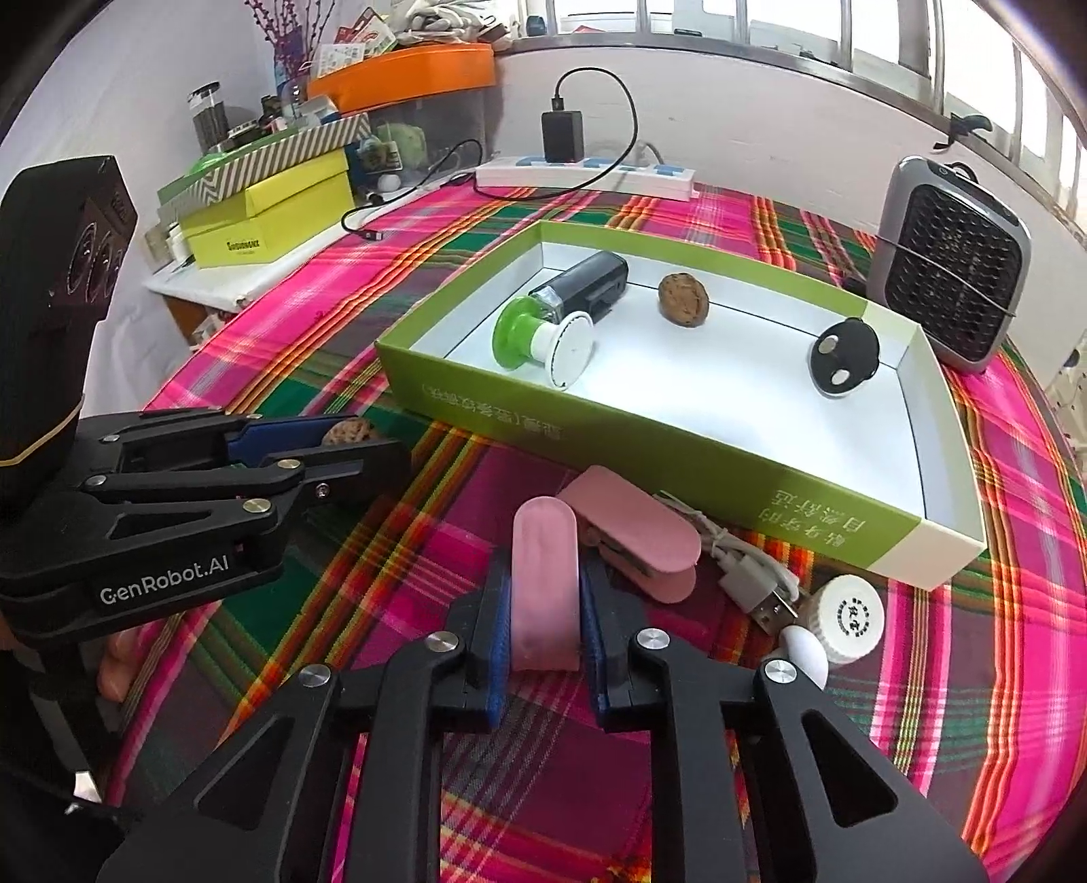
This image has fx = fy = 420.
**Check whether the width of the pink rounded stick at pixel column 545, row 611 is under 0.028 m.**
yes

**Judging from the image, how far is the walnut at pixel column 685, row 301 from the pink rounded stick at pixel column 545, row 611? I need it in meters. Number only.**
0.161

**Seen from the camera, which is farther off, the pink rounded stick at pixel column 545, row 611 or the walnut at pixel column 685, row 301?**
walnut

